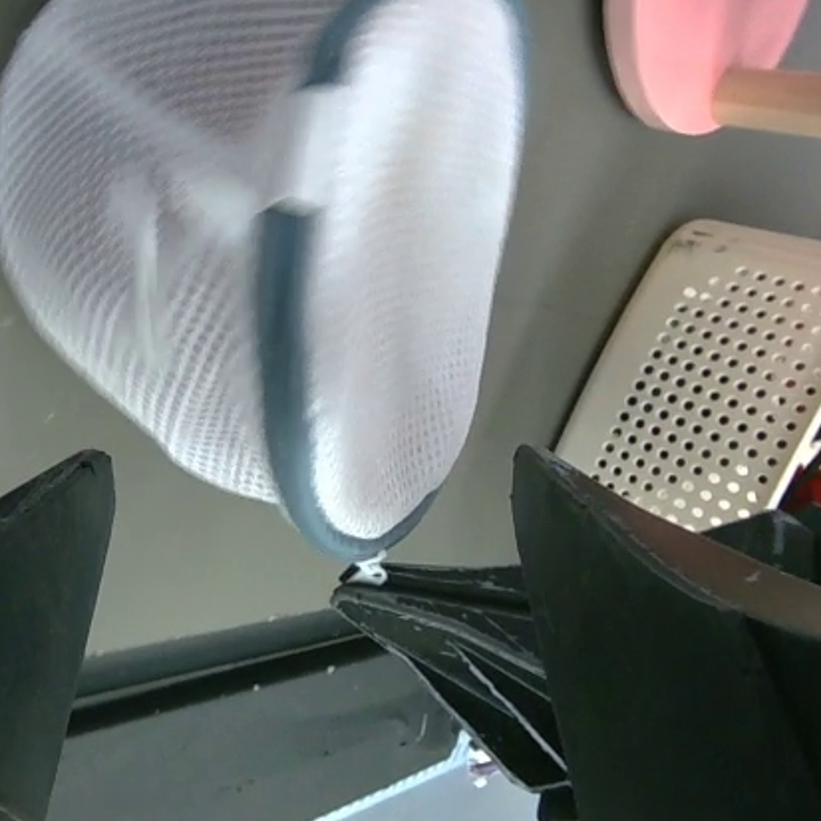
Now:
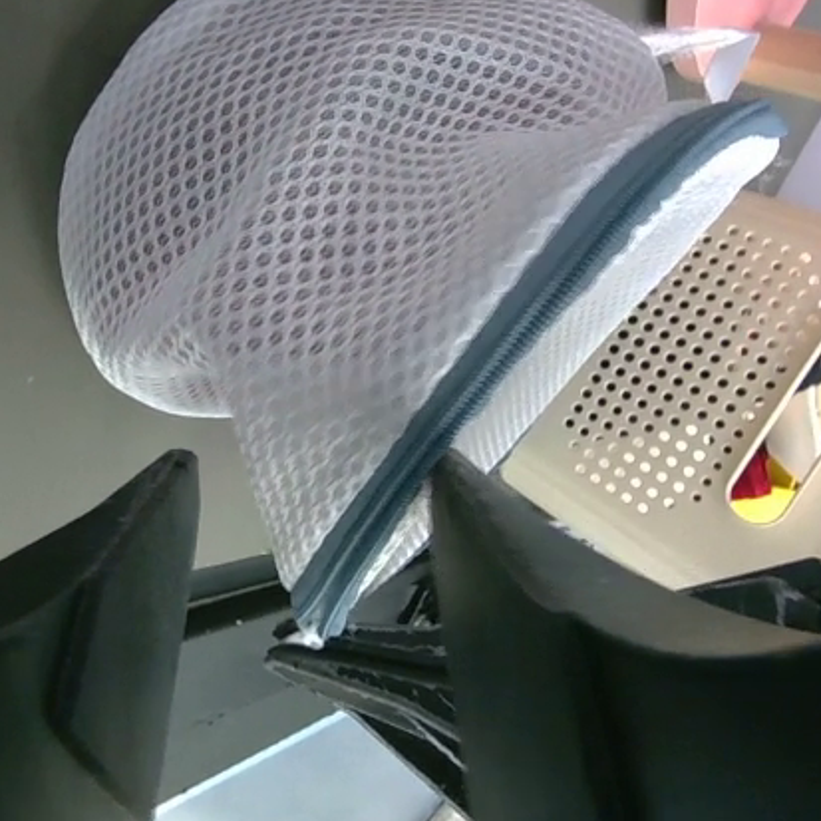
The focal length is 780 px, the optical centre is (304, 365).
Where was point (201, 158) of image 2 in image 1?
moved
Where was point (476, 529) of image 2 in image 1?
on the gripper
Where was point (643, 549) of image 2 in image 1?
hidden
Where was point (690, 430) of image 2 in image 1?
[713, 479]
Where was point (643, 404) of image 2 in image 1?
[664, 455]
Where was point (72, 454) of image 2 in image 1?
hidden
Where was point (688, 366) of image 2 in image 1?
[707, 413]
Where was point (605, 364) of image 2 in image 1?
[624, 417]
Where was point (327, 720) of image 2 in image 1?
[383, 794]
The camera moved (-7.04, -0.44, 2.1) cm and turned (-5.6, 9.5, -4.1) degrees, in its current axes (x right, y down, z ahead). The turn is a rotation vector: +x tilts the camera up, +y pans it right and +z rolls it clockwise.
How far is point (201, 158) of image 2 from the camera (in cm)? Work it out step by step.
In image 1: it moved, so can't triangulate
Estimated depth ≈ 16.6 cm
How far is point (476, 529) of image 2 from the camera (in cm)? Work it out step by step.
In image 1: it moves with the camera, so can't triangulate
Estimated depth ≈ 10.1 cm
